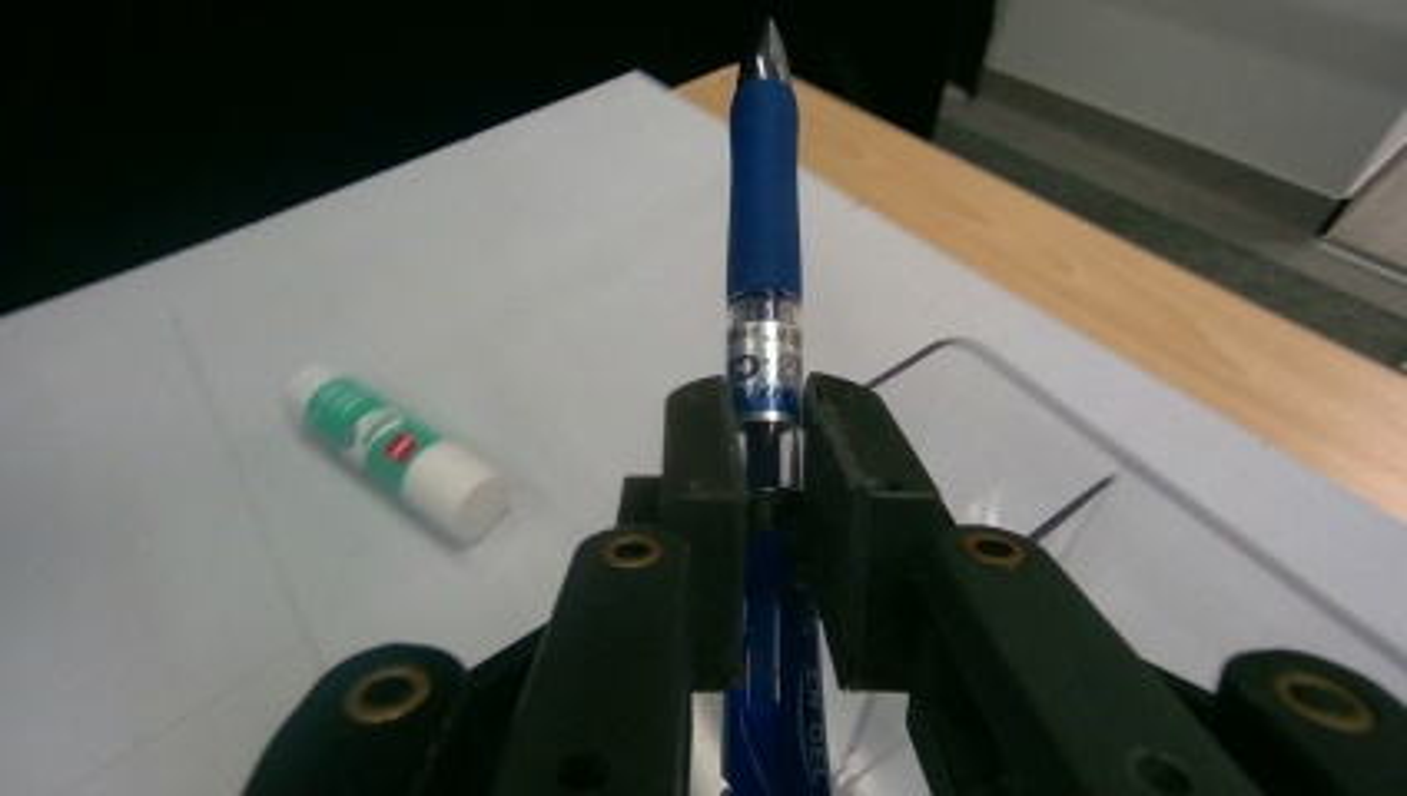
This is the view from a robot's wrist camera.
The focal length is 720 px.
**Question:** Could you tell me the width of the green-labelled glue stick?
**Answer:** approximately 0.023 meters

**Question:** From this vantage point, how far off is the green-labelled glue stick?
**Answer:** approximately 0.236 meters

